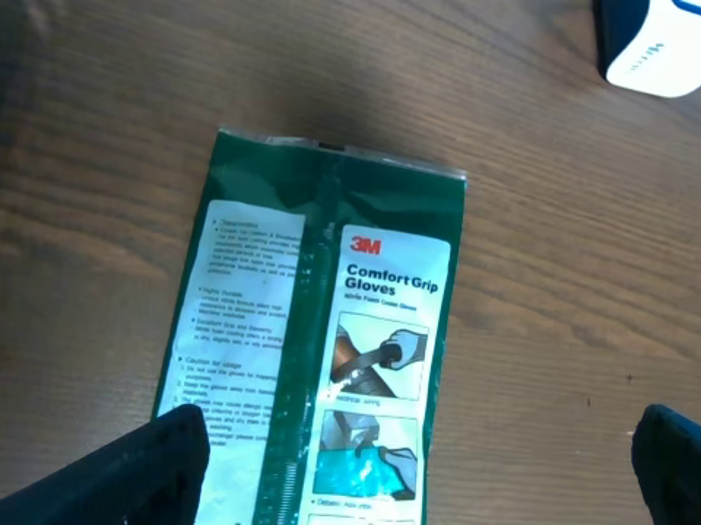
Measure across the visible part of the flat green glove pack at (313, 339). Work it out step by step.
Actual span ≈ 13.5 cm
Opposite edges: (172, 321), (443, 356)
Apparent span = sqrt((443 - 172)^2 + (356 - 321)^2) = 273 px
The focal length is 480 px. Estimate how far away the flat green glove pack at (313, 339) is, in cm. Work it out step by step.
Depth = focal length * actual span / apparent span = 480 * 13.5 / 273 = 23.7 cm
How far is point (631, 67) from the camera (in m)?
0.36
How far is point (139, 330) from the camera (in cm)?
22.5
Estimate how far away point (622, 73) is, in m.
0.36
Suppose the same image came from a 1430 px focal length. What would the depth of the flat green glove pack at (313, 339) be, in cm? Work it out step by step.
Depth = focal length * actual span / apparent span = 1430 * 13.5 / 273 = 70.7 cm
